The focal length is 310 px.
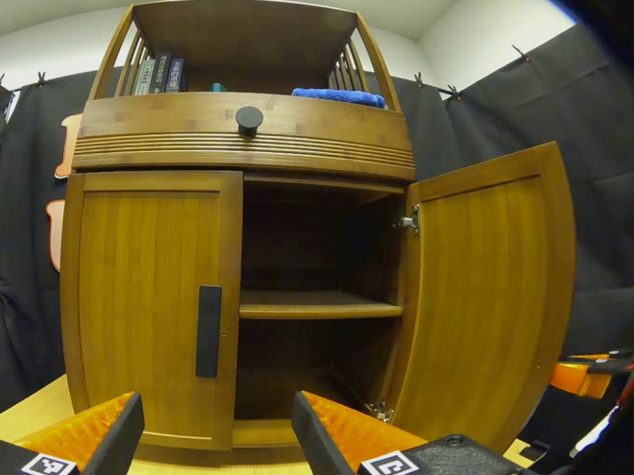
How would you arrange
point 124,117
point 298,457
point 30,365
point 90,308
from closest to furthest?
1. point 90,308
2. point 124,117
3. point 298,457
4. point 30,365

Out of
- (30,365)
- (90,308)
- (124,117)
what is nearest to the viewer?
(90,308)

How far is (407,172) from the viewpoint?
0.48 m

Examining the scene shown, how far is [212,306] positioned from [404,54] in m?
1.67

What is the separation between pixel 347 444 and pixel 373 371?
1.717ft

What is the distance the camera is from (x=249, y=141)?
429 mm

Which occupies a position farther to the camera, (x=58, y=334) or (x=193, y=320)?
(x=58, y=334)

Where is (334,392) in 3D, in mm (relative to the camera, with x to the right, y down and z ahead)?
(73, 433, 674)

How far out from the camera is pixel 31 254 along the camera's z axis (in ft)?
2.44

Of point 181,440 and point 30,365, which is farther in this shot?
point 30,365

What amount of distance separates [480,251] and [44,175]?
4.227ft

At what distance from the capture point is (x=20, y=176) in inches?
28.11

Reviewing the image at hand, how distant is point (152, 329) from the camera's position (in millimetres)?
365

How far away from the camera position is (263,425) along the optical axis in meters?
0.50

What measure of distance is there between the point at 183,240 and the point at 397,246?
35.3 centimetres

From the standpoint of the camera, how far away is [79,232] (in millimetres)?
339

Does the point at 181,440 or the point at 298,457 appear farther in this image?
the point at 298,457

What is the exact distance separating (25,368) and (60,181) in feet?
2.87

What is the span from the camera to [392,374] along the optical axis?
48.2cm

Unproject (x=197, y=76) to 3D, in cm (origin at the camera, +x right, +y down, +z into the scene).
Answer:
(-33.0, -58.5, 77.5)

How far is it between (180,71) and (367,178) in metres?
0.54

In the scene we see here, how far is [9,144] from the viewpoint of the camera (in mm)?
683

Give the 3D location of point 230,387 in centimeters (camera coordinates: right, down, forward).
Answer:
(-11.5, 25.7, 38.9)
